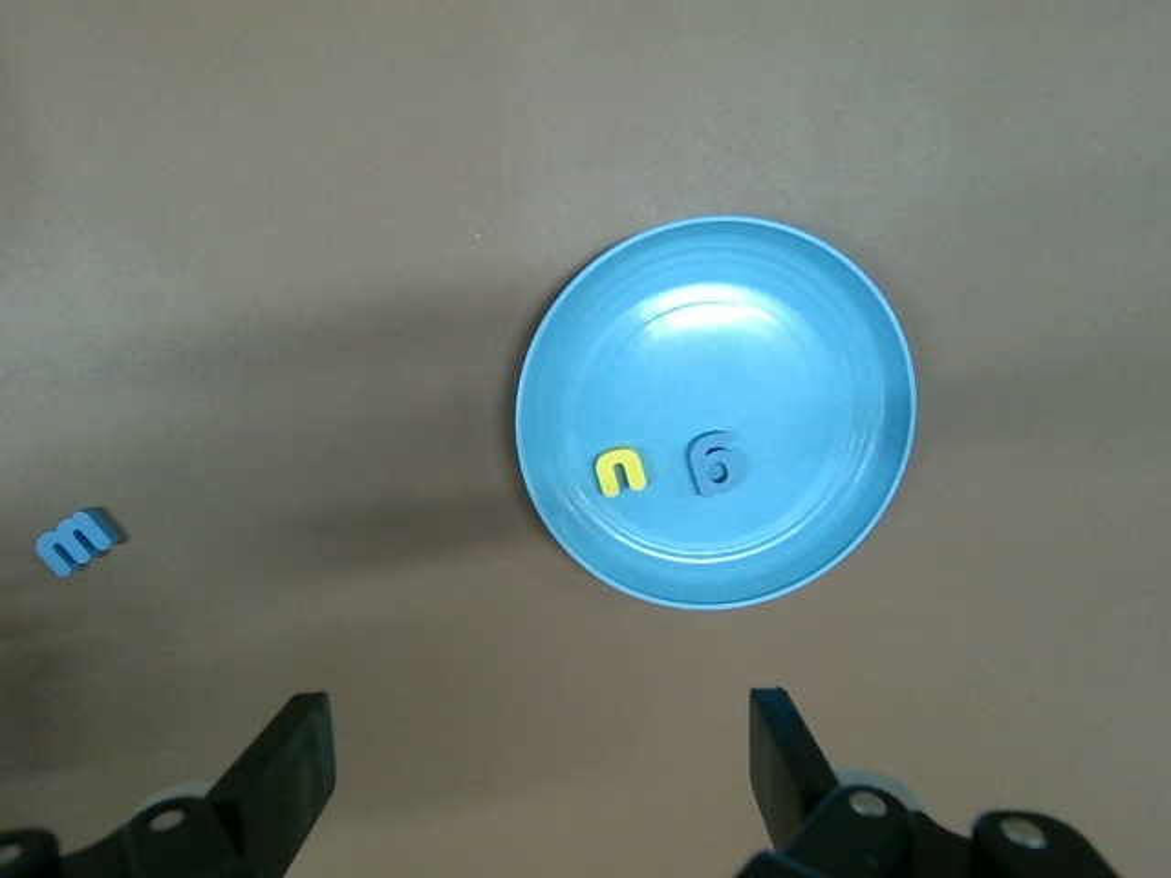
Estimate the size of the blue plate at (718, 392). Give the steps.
Actual size ≈ 19.6 cm
Edge pixels: (516, 412), (913, 412)
Size in pixels = 913 - 516 = 397 px
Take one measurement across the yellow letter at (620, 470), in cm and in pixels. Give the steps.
Actual size ≈ 2.3 cm
Edge pixels: (599, 477), (641, 464)
Size in pixels = √((641 - 599)² + (477 - 464)²) = 44 px
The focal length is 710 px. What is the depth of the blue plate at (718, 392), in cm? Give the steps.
Depth = focal length × actual size / size in pixels = 710 × 19.6 / 397 = 35.1 cm
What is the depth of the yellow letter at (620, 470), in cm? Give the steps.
Depth = focal length × actual size / size in pixels = 710 × 2.3 / 44 = 37.1 cm
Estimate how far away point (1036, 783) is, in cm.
43.2
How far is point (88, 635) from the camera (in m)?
0.39
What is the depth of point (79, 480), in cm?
36.9
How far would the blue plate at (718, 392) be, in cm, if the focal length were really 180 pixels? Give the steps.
Depth = focal length × actual size / size in pixels = 180 × 19.6 / 397 = 8.9 cm
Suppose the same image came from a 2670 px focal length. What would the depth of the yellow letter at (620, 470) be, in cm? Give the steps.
Depth = focal length × actual size / size in pixels = 2670 × 2.3 / 44 = 139.6 cm
